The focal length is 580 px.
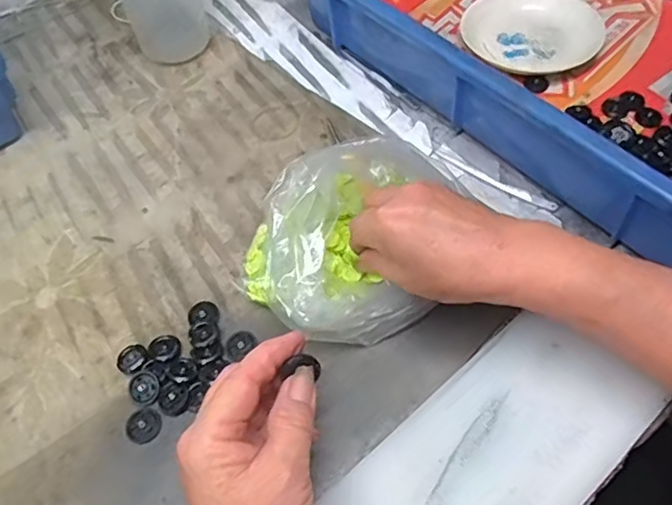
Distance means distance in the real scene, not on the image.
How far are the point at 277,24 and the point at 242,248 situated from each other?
0.250m

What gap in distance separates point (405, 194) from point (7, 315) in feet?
0.923

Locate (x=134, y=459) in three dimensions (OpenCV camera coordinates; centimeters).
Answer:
(-11.7, 12.0, 33.6)

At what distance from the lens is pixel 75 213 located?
17.40 inches

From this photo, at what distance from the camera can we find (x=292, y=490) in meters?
0.251

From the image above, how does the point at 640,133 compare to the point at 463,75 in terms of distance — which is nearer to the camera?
the point at 463,75

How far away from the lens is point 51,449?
341 mm

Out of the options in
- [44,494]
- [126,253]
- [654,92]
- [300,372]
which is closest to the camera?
[300,372]

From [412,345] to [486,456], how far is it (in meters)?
0.081

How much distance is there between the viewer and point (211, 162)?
0.463 metres

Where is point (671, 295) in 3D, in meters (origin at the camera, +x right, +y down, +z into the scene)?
(0.165, 0.021, 0.284)

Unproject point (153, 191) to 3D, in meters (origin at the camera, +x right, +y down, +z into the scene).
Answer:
(-0.143, -0.047, 0.451)

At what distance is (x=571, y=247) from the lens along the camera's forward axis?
0.998 feet

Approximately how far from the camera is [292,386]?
28.7 cm

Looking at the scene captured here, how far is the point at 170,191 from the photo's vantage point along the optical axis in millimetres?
449

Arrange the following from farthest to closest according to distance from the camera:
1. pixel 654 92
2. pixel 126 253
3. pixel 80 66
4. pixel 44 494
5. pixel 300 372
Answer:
pixel 80 66 > pixel 654 92 > pixel 126 253 > pixel 44 494 > pixel 300 372

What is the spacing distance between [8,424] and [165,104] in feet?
0.922

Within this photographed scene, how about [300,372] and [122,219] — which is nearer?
[300,372]

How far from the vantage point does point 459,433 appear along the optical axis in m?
0.325

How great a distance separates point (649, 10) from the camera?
1.724 feet

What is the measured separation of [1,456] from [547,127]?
386mm

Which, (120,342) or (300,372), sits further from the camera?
(120,342)

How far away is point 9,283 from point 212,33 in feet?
0.954
